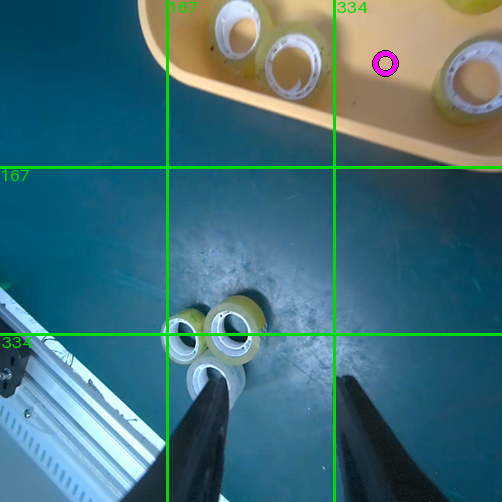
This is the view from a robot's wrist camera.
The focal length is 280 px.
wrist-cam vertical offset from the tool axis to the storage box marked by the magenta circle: up: 0.10 m
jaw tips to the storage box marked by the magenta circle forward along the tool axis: 0.15 m
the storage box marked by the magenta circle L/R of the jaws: right
